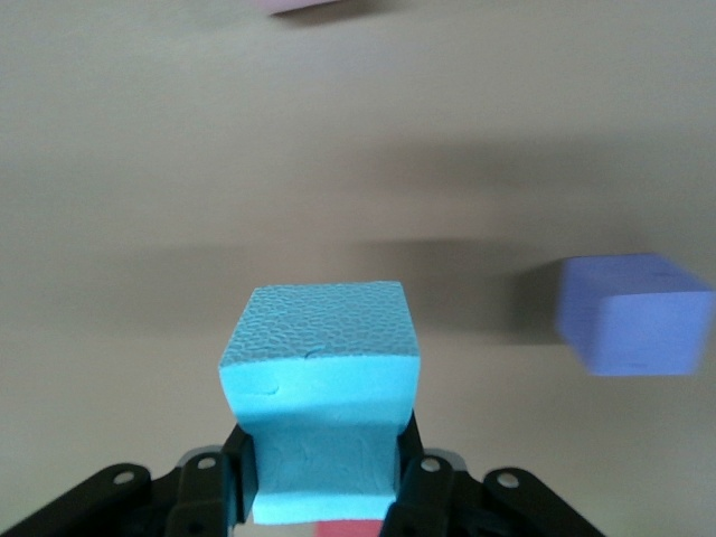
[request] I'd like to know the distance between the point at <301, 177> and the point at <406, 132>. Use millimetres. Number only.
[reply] 76
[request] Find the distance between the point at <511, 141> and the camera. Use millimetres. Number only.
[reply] 273
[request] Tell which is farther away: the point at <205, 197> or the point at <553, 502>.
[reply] point at <205, 197>
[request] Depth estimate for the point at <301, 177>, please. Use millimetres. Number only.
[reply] 294
